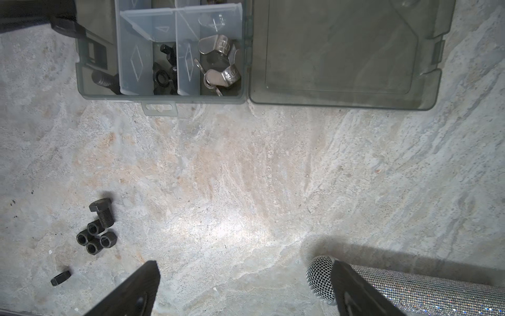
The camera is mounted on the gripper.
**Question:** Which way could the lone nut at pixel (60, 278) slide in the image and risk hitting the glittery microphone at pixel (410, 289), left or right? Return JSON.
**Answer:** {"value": "right"}

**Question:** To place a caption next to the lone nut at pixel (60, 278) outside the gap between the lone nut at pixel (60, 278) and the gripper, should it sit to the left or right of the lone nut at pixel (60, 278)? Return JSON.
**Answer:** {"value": "left"}

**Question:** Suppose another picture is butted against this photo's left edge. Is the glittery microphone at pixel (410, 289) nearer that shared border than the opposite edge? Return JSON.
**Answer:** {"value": "no"}

